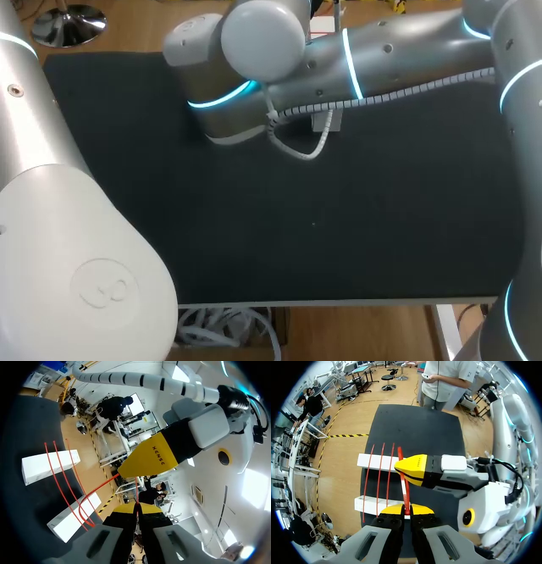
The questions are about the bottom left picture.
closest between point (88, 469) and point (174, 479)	point (88, 469)
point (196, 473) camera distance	3.0 metres
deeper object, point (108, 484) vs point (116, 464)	point (116, 464)
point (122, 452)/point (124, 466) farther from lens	point (122, 452)
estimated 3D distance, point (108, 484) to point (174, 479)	3.7 metres
